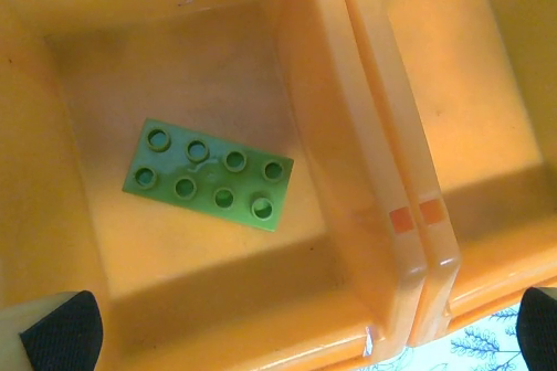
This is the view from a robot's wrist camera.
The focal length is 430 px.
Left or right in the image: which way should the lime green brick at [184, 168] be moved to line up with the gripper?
right
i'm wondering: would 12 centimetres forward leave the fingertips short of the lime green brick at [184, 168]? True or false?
false
